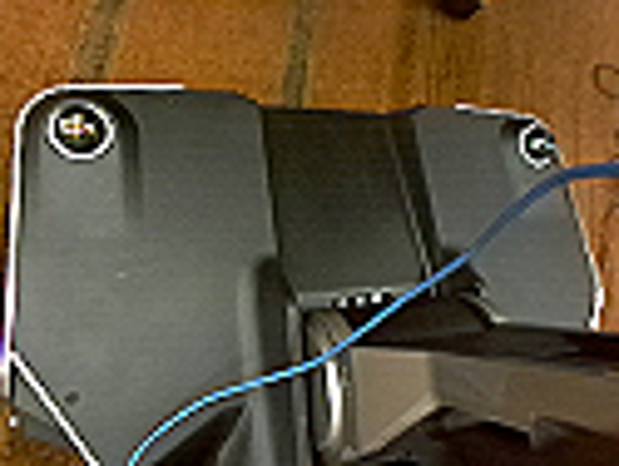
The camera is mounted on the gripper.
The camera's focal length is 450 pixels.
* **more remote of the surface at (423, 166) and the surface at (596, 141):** the surface at (596, 141)
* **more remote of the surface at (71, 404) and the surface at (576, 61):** the surface at (576, 61)
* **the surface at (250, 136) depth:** 464mm
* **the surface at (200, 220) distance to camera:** 428mm
